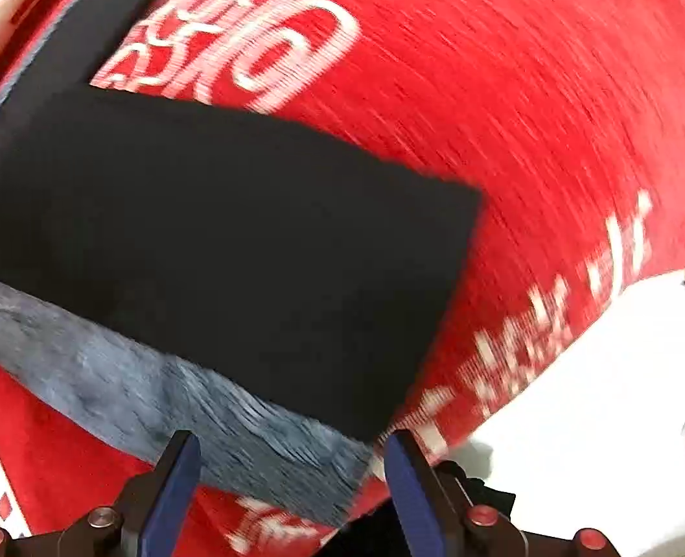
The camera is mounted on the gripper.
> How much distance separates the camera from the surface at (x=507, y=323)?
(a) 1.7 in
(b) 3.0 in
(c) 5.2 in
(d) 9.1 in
(c)
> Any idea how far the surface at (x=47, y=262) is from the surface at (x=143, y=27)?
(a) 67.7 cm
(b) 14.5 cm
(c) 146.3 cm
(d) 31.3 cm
(b)
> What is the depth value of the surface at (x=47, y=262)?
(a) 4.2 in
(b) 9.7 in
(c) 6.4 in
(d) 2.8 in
(c)
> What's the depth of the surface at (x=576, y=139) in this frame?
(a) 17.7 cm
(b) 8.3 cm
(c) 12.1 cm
(c)
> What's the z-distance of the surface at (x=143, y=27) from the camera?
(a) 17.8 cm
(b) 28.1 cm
(a)
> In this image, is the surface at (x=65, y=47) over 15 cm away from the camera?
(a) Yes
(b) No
(a)
